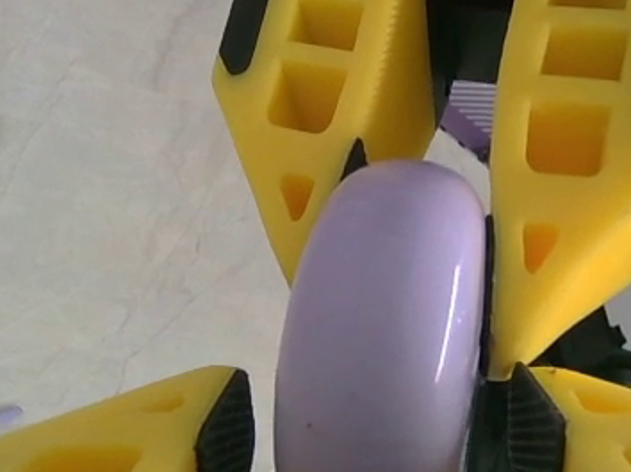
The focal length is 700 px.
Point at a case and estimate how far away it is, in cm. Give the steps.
Location: (384, 355)
Edge pixels: (280, 345), (479, 375)
Apparent size = √((479 − 280)² + (375 − 345)²) = 201 px
Physical size ≈ 2.3 cm
Distance from the camera = focal length × physical size / apparent size = 700 × 2.3 / 201 = 8.0 cm
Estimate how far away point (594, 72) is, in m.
0.098
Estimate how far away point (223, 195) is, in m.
0.518
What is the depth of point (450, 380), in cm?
7.5
